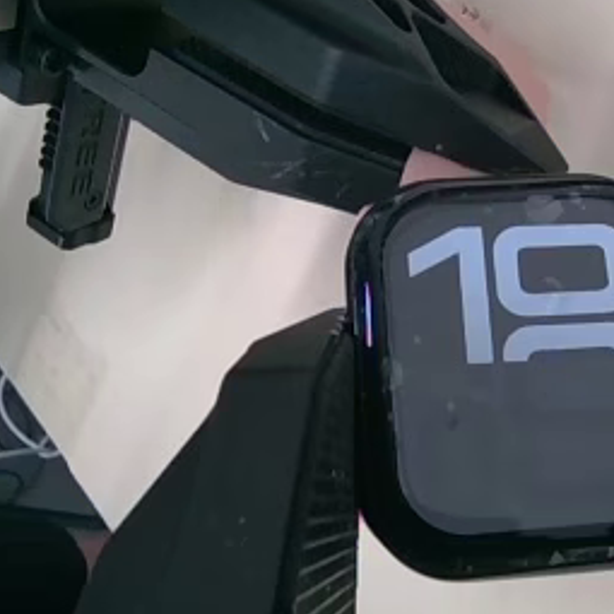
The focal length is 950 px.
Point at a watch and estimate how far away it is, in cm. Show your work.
Position in the image: (535, 437)
Edges: (511, 178), (544, 569)
Span in pixels = sqrt((544 - 511)**2 + (569 - 178)**2) = 392 px
Physical span ~ 3.8 cm
Depth = focal length * physical span / span in pixels = 950 * 3.8 / 392 = 9.2 cm
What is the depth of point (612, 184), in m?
0.100
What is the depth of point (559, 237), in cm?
9.6
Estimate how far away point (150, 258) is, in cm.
25.4
